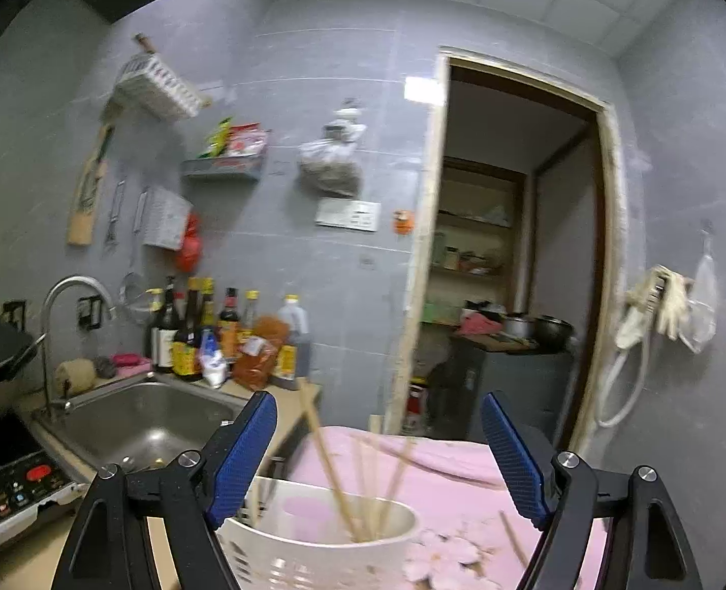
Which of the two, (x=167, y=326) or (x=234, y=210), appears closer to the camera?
(x=167, y=326)

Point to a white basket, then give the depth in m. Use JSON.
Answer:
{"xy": [323, 563], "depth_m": 0.160}

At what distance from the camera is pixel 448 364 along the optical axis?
5.446ft

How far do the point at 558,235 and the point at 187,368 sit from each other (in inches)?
74.17

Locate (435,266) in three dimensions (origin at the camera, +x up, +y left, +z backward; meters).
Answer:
(0.203, -0.510, -2.154)

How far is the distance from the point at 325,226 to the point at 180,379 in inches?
23.26

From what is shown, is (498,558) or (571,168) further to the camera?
(571,168)

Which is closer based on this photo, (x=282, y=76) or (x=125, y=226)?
(x=125, y=226)

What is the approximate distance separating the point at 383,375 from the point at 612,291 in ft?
2.791

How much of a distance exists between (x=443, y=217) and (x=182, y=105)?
6.246ft

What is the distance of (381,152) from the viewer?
2.894ft

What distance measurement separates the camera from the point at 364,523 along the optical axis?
21.9 cm

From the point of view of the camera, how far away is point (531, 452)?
0.075m

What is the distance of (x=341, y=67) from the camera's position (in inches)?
35.09

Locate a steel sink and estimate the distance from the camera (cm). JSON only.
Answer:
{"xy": [140, 426], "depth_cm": 57.6}

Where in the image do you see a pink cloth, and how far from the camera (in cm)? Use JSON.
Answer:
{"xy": [455, 482], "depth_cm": 43.0}

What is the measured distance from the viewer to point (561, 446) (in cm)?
93.7

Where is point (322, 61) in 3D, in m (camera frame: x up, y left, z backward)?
(0.855, 0.157, -0.897)

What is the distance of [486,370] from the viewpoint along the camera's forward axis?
1.198m

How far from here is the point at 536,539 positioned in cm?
27.4
